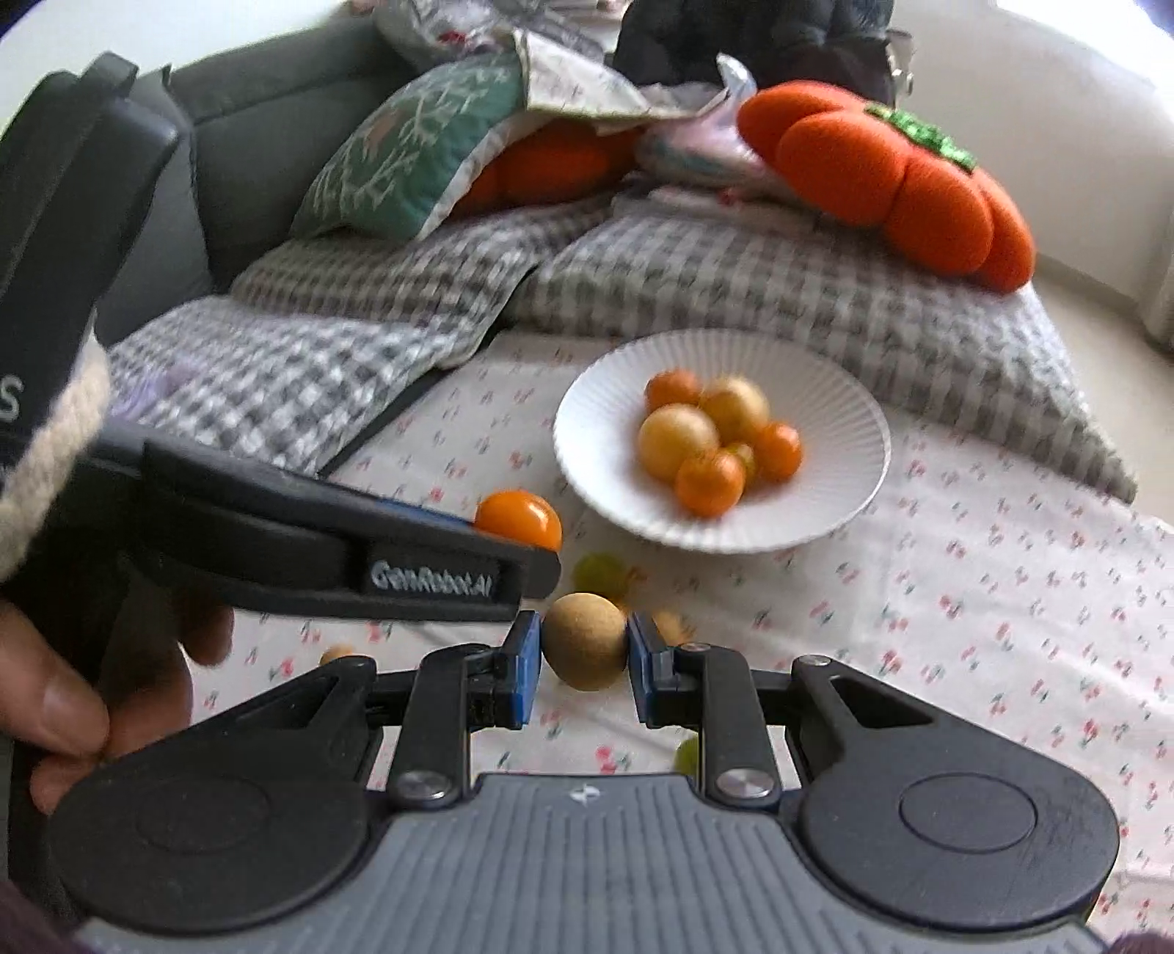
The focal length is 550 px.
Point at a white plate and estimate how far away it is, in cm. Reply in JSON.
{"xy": [841, 425], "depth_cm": 32.6}
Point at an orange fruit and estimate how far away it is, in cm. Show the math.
Position in the image: (711, 481)
Edge pixels: (674, 488), (745, 480)
Size in pixels = √((745 - 674)² + (488 - 480)²) = 71 px
Real size ≈ 3.9 cm
Depth = focal length × real size / size in pixels = 550 × 3.9 / 71 = 30.2 cm
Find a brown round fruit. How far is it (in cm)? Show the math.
Position in the image: (674, 432)
Edge pixels: (641, 463), (705, 414)
Size in pixels = √((705 - 641)² + (463 - 414)²) = 81 px
Real size ≈ 4.9 cm
Depth = focal length × real size / size in pixels = 550 × 4.9 / 81 = 33.3 cm
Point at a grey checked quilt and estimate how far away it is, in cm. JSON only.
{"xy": [960, 356], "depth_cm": 34.5}
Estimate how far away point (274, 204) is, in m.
0.658
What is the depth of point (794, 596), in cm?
28.1
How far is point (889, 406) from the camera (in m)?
0.376
